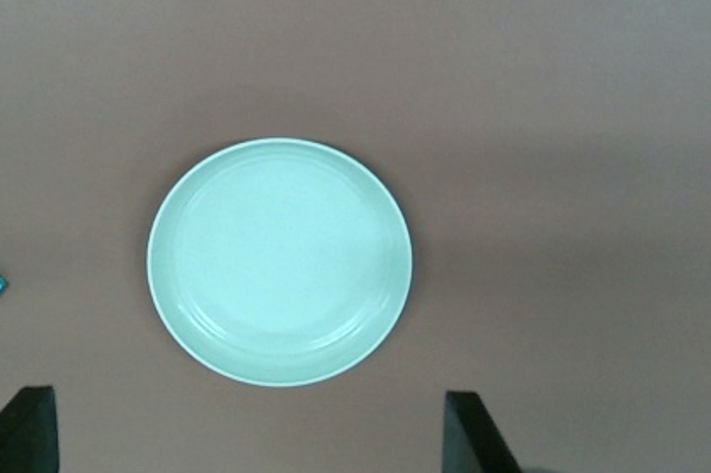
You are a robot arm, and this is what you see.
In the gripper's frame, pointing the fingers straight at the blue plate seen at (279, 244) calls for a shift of 0.1 inches to the left and 1.6 inches down.
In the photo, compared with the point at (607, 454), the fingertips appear higher.
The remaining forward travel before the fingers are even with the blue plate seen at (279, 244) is 13.6 inches.
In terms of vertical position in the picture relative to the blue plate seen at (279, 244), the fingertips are further down.
